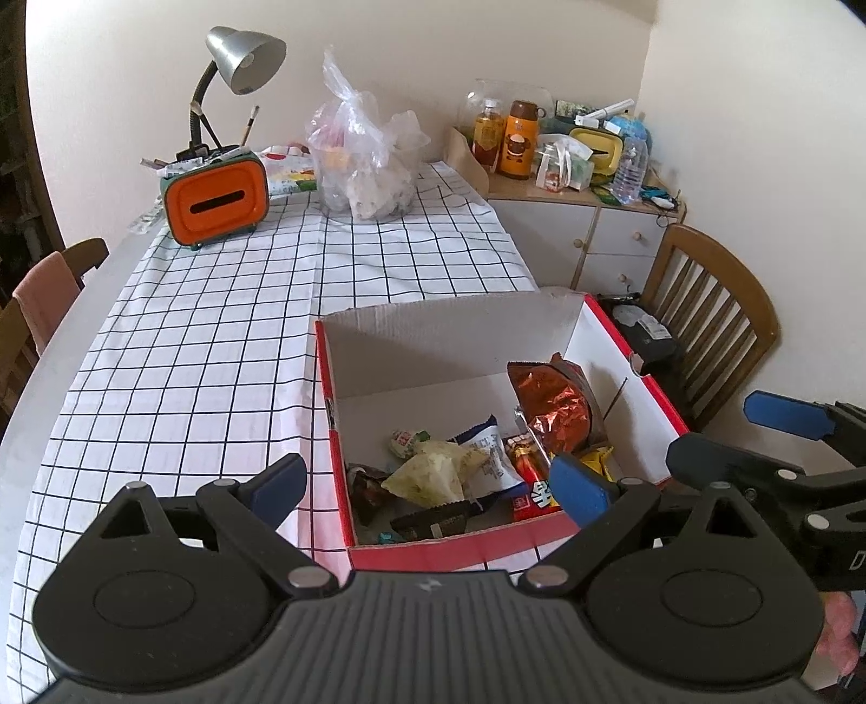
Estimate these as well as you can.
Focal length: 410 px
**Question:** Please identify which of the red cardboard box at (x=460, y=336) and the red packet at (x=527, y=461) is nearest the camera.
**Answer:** the red packet

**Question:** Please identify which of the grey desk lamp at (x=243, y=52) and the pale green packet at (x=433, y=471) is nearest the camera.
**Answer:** the pale green packet

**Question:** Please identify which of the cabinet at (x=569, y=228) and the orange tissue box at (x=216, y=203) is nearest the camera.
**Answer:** the orange tissue box

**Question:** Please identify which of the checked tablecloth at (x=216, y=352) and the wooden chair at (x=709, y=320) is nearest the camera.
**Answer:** the checked tablecloth

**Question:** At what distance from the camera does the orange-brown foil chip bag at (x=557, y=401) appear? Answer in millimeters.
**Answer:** 308 mm

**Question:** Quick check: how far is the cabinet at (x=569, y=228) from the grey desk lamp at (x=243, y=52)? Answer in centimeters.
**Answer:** 79.9 cm

